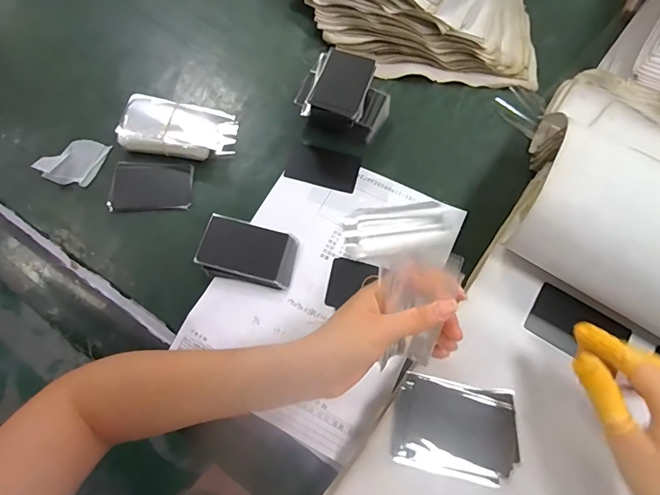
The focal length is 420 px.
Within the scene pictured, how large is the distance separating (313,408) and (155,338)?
0.18 meters

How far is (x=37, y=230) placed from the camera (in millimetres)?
443

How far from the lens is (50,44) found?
0.53 m

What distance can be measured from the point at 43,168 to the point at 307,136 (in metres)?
0.30

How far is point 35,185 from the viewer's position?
456 mm

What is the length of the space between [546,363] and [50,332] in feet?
4.17

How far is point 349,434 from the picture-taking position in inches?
15.12

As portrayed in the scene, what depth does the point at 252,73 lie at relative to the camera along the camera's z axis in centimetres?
54.1

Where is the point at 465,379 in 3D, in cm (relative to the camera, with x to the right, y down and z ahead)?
(11.6, 11.4, 36.9)

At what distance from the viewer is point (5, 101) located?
1.621 ft

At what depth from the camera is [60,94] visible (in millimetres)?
511

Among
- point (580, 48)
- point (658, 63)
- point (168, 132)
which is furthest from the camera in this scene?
point (580, 48)

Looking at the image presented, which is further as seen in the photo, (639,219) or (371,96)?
(371,96)

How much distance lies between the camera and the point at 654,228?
34.1 cm

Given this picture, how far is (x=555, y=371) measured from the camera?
1.233 ft

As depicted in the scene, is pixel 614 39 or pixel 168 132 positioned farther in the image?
pixel 614 39

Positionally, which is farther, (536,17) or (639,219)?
(536,17)

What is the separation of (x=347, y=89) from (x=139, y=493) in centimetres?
108.3

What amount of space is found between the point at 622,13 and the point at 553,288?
0.49 meters

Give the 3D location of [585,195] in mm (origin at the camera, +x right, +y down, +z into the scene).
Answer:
(207, -42, 354)

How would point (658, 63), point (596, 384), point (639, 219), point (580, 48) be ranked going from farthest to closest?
point (580, 48)
point (658, 63)
point (639, 219)
point (596, 384)

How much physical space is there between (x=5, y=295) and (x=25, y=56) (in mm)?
976

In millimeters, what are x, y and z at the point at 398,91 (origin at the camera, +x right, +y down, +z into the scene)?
(88, -203, 552)
